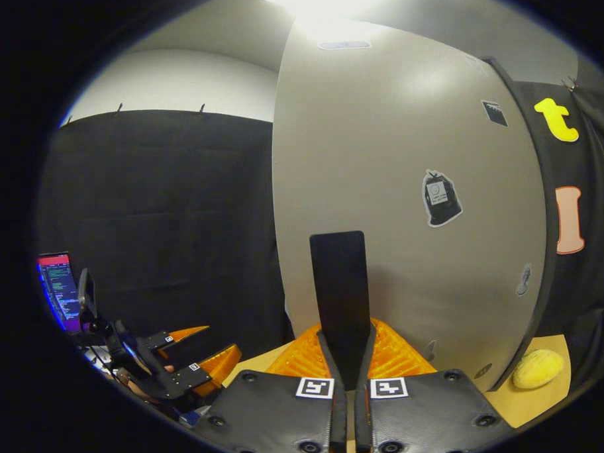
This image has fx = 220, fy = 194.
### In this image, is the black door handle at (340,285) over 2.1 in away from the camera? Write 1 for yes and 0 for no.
1

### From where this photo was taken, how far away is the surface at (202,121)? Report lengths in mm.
Somewhere near 638 mm.

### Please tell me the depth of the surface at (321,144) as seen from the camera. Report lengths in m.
0.176 m, roughly.

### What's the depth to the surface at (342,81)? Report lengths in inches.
Estimated at 6.4 in.

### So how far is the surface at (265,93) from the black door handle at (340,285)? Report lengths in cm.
Somewhere around 204.3 cm.

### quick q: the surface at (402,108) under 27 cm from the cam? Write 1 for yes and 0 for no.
1

